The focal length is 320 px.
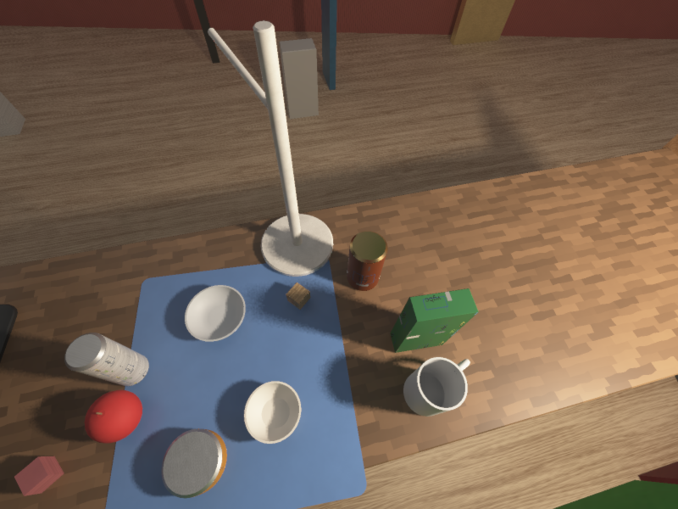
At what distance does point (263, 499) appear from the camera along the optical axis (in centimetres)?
47.5

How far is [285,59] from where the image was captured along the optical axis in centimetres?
188.2

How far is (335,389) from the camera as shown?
21.80 inches

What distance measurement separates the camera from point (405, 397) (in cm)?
54.3

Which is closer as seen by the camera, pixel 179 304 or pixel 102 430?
pixel 102 430

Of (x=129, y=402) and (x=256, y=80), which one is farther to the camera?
(x=256, y=80)

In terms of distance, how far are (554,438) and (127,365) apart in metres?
1.516

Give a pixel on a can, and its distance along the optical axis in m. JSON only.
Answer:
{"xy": [106, 360], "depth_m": 0.456}

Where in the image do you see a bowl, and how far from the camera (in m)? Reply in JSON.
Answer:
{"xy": [214, 313], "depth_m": 0.613}

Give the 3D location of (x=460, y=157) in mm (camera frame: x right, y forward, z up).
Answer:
(778, 2076, 621)

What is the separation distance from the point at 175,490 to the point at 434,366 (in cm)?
41.5

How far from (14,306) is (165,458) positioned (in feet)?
1.439

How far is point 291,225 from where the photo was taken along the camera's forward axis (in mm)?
619

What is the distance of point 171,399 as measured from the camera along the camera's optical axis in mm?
539

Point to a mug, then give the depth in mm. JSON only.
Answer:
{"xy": [436, 387], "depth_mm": 557}

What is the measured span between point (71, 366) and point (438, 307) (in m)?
0.504

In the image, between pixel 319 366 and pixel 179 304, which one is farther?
pixel 179 304

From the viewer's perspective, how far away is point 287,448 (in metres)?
0.508

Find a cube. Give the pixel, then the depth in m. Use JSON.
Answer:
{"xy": [298, 295], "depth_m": 0.606}

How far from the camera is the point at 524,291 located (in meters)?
0.658

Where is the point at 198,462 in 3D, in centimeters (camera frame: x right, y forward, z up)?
(-20.2, 46.6, -29.9)
